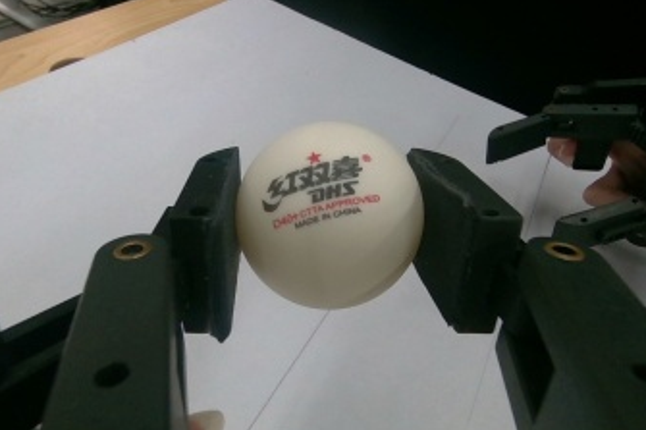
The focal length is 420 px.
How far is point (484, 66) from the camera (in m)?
0.794
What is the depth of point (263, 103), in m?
0.377
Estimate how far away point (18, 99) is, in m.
0.316
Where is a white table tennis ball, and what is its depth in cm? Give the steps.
Location: (328, 195)
Opposite edges: (238, 215), (423, 215)
Size in the image = 423 - 238 = 185 px
Actual size: about 4.2 cm
Distance from the camera = focal length * actual size / size in the image = 420 * 4.2 / 185 = 9.5 cm
